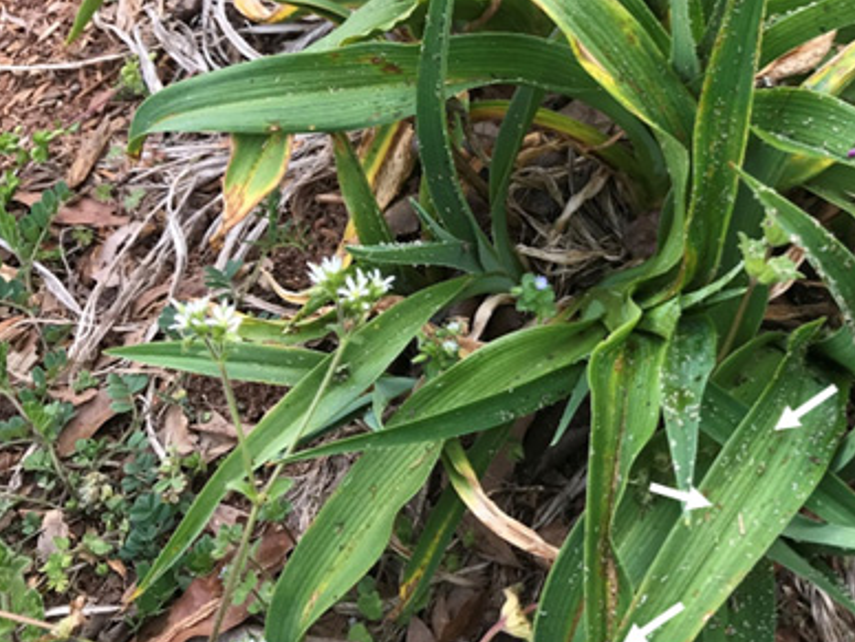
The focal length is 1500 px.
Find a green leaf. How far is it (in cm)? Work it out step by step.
Pixel: (344, 87)
Edges: (133, 118), (574, 60)
Size in the image = sqrt((574 - 133)**2 + (118 - 60)**2) = 445 px
Physical size ~ 15.5 cm
Distance from the camera = focal length * physical size / size in the image = 1500 * 15.5 / 445 = 52.2 cm
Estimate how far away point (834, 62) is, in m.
0.53
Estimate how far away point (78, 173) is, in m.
0.69
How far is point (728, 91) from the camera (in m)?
0.48
